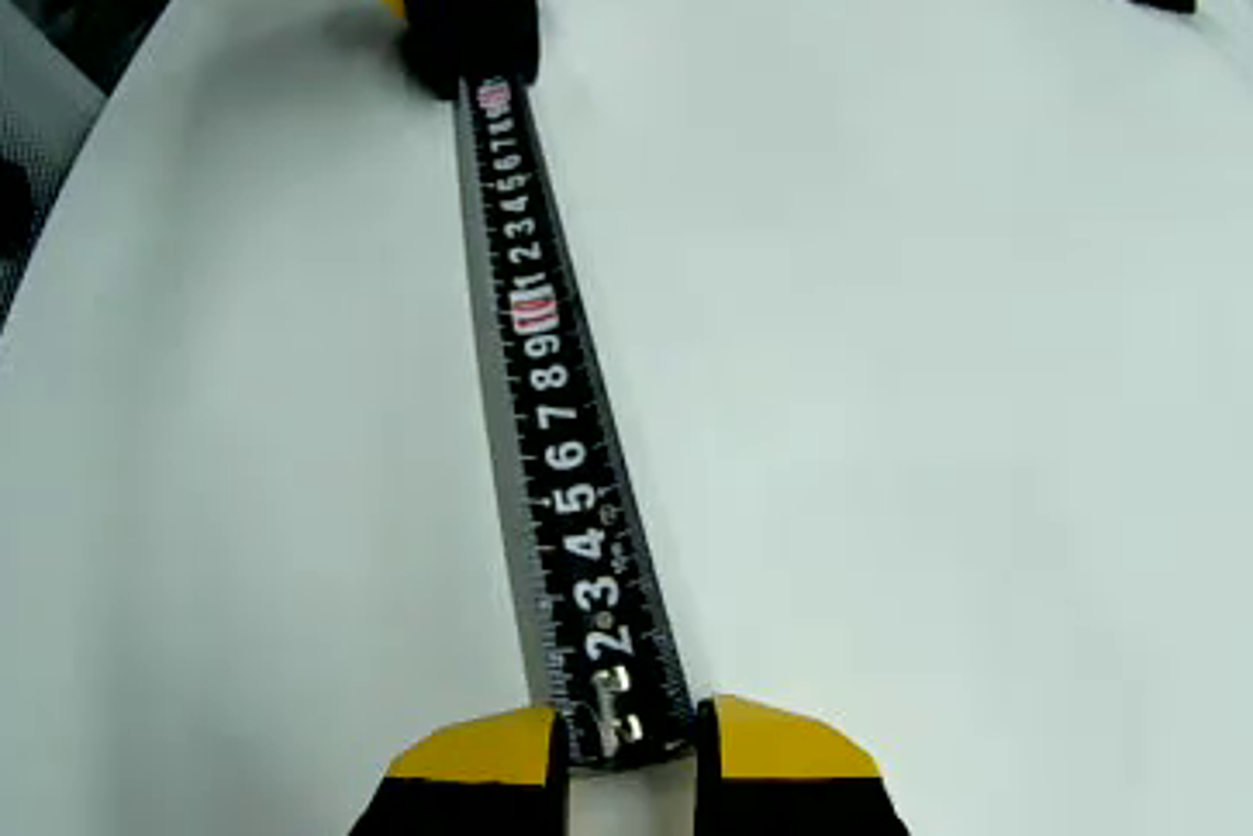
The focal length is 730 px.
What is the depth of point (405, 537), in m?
0.152
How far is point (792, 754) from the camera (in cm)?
8.3
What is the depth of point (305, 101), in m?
0.261
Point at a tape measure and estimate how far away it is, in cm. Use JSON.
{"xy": [581, 571], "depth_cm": 13.7}
